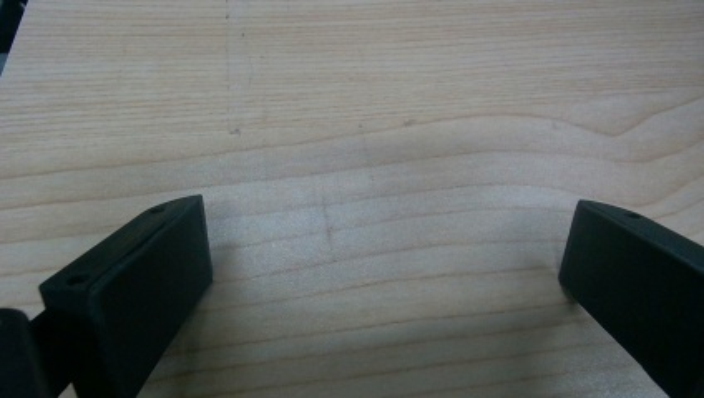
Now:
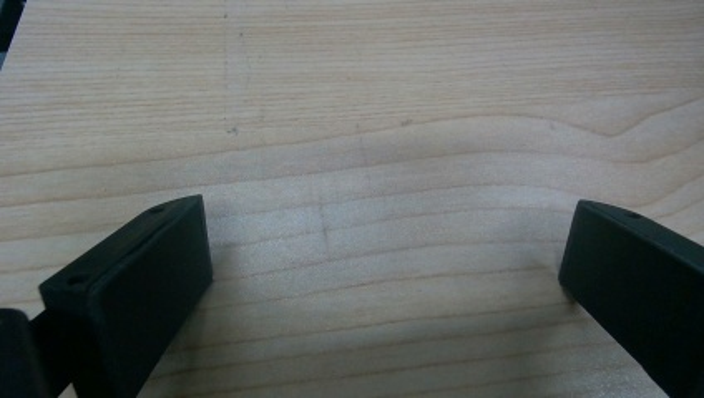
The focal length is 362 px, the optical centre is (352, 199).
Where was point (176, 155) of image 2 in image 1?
[179, 156]
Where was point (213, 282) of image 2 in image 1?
[214, 283]
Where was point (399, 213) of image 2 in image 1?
[402, 213]
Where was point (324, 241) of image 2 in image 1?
[328, 241]
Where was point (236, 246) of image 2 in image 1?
[240, 247]
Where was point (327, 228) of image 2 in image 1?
[331, 228]
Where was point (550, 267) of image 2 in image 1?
[553, 267]
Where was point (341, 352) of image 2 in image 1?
[346, 353]
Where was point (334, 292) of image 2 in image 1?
[338, 293]
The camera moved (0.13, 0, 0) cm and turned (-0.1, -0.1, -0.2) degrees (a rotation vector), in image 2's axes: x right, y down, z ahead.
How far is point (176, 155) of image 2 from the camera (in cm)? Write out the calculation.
In image 1: (179, 156)
Lens distortion: small
With the camera's turn undone = (179, 156) rotated by (0.1, 0.1, 0.2) degrees = (180, 155)
Disparity in x = 180 - 176 = 4 px, too small to triangulate
Depth ≈ 11.5 cm
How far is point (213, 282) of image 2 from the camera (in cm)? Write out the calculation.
In image 1: (214, 283)
Lens distortion: small
With the camera's turn undone = (214, 283) rotated by (0.1, 0.1, 0.2) degrees = (214, 282)
Disparity in x = 214 - 213 = 1 px, too small to triangulate
Depth ≈ 9.8 cm
